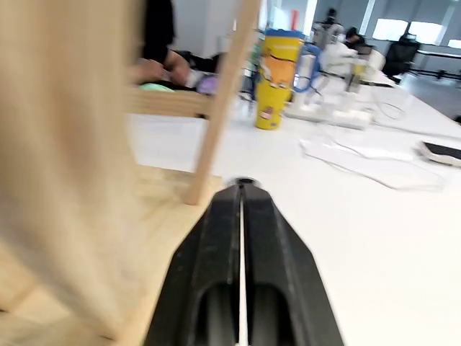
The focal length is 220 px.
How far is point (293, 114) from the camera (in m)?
0.624
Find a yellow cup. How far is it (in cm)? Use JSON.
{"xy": [282, 45], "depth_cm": 43.5}
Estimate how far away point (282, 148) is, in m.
0.453
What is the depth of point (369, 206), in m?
0.307
